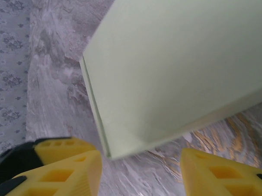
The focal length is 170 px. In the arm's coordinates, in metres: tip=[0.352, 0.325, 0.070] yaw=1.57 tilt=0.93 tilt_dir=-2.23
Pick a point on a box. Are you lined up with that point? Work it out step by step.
Box: at (181, 63)
Going straight down, the gripper lands at: (189, 142)
Offset right in the picture ≈ 0.025 m (as if seen from straight overhead; perspective puts the point's pixel left of the landing spot)
Offset up in the picture ≈ 0.049 m
Picture right, in the arm's axes = (cos(yaw), sin(yaw)) = (cos(1.57), sin(1.57)) = (0.001, 1.000)
Picture up, in the arm's axes = (-sin(yaw), cos(yaw)) = (-1.000, 0.001)
Move = offset right × picture right + offset up × picture up = 0.025 × (0.001, 1.000) + 0.049 × (-1.000, 0.001) = (-0.049, 0.025) m
Goal = tip + move = (0.352, 0.325) + (-0.049, 0.025) = (0.303, 0.350) m
Distance to move = √((-0.049)² + 0.025²) = 0.055 m
Lined up (within 0.02 m)? 0.055 ≥ 0.02, so no
